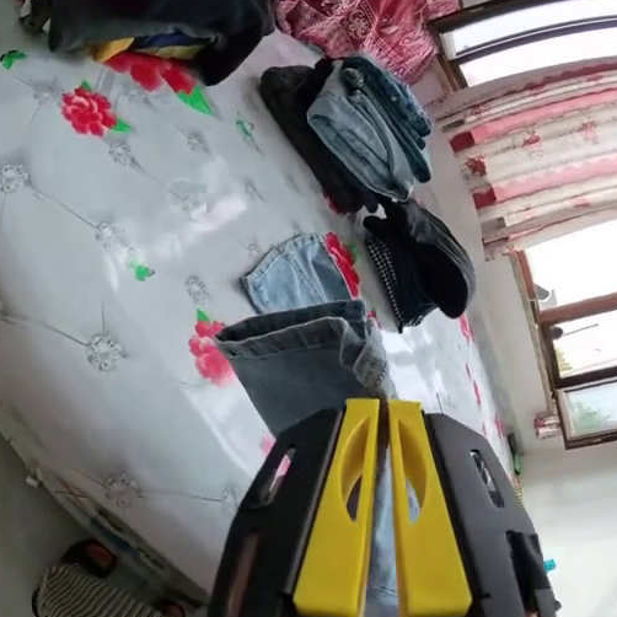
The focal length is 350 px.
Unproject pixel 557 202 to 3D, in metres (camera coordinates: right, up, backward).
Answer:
(2.307, 1.200, -2.764)

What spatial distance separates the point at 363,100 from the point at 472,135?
2364 millimetres

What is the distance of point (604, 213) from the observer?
99.31 inches

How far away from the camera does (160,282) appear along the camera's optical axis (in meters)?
0.708

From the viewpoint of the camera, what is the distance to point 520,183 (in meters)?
2.884

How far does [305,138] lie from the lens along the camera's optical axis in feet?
4.164

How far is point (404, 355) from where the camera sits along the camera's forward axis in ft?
5.358

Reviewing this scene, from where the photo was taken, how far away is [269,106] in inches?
48.52

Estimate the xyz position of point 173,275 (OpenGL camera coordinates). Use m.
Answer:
(-0.290, 0.079, -0.740)

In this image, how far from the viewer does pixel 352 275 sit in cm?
139.8

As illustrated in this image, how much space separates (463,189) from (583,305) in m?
1.918

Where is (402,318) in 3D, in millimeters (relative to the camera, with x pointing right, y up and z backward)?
(439, -40, -1593)

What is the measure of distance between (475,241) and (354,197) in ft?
7.569

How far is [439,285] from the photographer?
4.828 ft

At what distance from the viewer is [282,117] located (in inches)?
48.78

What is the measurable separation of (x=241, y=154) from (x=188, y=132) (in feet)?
0.664
